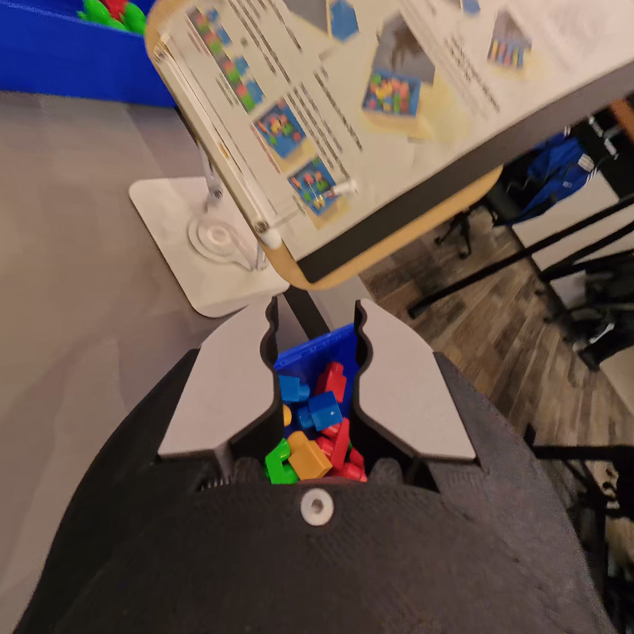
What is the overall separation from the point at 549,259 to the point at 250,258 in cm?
446.2

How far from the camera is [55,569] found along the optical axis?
46 millimetres

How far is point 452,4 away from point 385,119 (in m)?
0.117

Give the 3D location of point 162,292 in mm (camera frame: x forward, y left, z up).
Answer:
(350, 200, 32)

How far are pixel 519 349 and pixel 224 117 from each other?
3113mm

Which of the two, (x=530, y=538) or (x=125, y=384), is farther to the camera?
(x=125, y=384)

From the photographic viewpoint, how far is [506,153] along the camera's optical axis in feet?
0.772

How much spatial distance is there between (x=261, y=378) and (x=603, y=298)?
13.661 ft

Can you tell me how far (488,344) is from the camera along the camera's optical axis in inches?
90.93

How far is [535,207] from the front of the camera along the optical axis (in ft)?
7.329

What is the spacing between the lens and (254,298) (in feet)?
1.354

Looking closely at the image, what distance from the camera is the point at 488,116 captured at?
0.237m

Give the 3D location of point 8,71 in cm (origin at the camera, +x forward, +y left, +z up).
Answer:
(32.2, 36.9, 29.4)

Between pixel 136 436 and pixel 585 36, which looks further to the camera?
pixel 585 36

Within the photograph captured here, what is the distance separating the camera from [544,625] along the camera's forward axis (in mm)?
39

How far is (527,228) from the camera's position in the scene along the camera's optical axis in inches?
141.63

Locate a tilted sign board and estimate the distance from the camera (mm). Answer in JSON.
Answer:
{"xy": [343, 96], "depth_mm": 249}

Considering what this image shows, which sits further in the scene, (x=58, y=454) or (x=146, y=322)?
(x=146, y=322)
